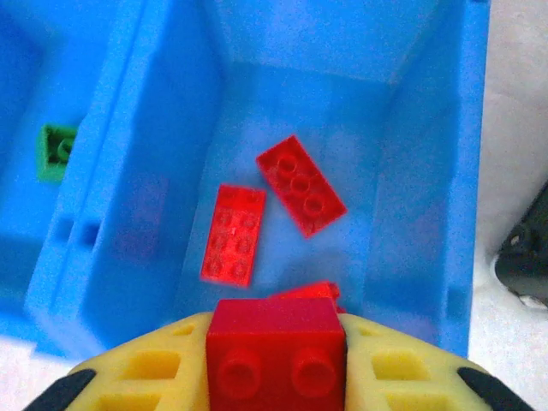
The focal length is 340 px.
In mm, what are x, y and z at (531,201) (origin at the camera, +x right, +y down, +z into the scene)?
(187, -4, 238)

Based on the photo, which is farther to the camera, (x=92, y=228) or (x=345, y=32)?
(x=345, y=32)

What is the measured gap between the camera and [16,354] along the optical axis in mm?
230

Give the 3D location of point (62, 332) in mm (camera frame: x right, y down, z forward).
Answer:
(-85, 51, 136)

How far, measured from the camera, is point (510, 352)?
218 mm

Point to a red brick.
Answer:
(276, 338)

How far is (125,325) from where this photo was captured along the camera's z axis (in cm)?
16.1

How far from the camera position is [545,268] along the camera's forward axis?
0.171 m

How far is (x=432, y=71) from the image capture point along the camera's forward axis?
0.177 metres

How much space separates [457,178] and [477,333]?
0.146 metres

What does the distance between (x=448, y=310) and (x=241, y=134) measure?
0.181 m

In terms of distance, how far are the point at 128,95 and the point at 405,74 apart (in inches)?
6.92

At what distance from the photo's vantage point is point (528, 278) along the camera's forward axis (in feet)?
0.588

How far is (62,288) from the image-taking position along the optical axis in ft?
0.416

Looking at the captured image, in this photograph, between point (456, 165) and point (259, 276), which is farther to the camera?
point (259, 276)

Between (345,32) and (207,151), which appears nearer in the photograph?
(345,32)

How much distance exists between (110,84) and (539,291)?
23.7 centimetres

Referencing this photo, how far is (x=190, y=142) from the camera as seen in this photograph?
20.6 cm
